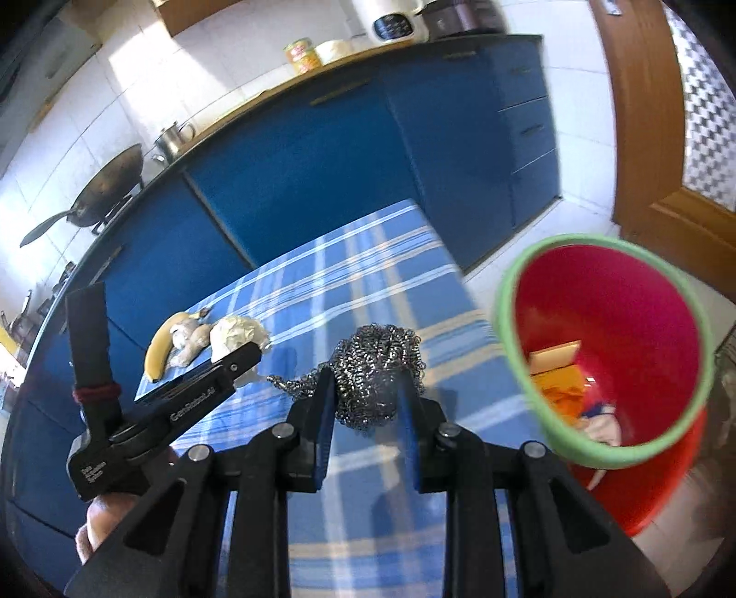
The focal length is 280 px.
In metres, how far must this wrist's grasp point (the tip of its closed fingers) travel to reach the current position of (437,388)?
0.09

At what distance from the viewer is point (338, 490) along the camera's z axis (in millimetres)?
169

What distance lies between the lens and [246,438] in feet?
0.75

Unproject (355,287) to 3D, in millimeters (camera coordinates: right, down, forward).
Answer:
(-12, -19, 309)

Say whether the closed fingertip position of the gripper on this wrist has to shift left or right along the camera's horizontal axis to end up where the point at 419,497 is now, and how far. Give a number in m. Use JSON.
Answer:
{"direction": "right", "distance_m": 0.033}

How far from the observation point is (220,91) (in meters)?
0.70

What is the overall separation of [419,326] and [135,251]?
60.5cm

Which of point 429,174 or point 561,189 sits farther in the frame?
point 561,189

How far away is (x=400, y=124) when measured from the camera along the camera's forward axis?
1.920ft

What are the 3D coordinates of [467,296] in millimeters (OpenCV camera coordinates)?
(90, -7, 241)

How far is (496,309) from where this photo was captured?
22.5 cm

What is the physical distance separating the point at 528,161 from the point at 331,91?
2.556ft

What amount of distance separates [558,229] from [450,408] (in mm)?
1129

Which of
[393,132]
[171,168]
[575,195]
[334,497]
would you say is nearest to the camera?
[334,497]

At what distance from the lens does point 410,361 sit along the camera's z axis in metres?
0.12

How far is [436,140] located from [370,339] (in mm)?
716

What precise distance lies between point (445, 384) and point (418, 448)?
0.433 ft

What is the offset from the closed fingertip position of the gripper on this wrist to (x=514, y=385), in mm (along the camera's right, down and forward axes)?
(102, 20, 43)

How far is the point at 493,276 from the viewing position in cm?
94.1

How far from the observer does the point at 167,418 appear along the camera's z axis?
108 millimetres

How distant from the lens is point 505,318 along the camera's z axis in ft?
0.70

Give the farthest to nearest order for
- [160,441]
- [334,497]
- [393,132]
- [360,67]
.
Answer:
[393,132] > [360,67] > [334,497] > [160,441]

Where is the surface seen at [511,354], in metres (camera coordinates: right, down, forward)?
(0.109, 0.038, 0.191)

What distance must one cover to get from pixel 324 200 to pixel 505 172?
64.8 cm

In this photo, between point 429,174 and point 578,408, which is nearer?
point 578,408

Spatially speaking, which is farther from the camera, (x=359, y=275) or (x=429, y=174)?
(x=429, y=174)

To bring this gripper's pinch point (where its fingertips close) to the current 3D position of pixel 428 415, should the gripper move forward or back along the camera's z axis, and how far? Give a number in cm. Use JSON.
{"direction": "back", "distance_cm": 4.4}
